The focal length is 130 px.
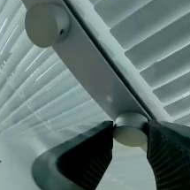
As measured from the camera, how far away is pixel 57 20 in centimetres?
7.8

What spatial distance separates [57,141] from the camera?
0.844 feet

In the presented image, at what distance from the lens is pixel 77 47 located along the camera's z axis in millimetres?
97

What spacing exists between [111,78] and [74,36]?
4.2 cm

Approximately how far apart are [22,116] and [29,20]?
0.698 ft

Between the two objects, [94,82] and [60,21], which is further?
[94,82]

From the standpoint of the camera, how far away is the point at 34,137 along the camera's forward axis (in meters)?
0.29

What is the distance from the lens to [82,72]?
10.7 centimetres

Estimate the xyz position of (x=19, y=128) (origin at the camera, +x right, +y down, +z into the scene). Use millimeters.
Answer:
(-165, 78, 300)

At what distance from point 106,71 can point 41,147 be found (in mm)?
279

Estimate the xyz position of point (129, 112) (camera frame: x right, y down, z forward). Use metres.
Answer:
(0.031, 0.017, 0.123)

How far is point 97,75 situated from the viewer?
10.4 centimetres

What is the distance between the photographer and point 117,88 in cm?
10.4

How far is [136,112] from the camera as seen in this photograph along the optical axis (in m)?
0.12

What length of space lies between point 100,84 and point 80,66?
21 mm

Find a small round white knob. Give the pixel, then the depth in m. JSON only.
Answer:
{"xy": [131, 132], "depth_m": 0.109}
